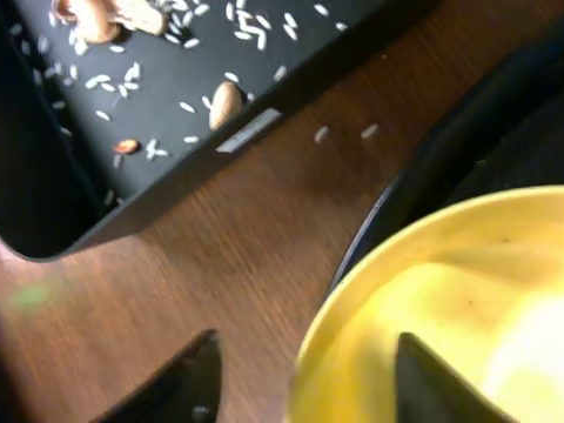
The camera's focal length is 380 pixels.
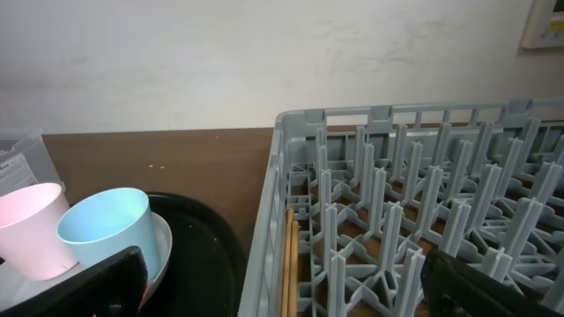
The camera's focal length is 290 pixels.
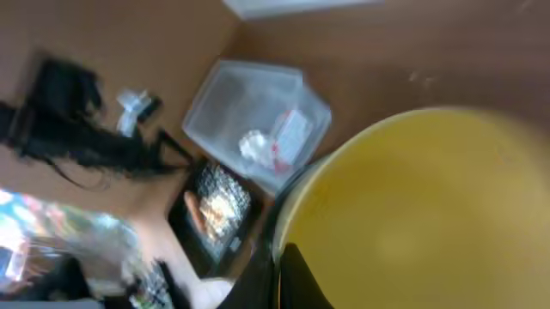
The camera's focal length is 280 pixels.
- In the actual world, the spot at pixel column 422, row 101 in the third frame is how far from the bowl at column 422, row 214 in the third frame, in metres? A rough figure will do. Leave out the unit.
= 0.32
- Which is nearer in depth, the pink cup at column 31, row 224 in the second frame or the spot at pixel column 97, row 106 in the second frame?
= pink cup at column 31, row 224 in the second frame
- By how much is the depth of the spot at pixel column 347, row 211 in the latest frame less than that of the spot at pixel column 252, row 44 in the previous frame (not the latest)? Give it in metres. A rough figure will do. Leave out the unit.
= 0.43
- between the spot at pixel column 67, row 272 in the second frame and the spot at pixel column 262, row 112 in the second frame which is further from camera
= spot at pixel column 262, row 112 in the second frame
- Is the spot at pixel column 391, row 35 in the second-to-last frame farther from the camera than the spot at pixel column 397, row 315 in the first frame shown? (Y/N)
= Y
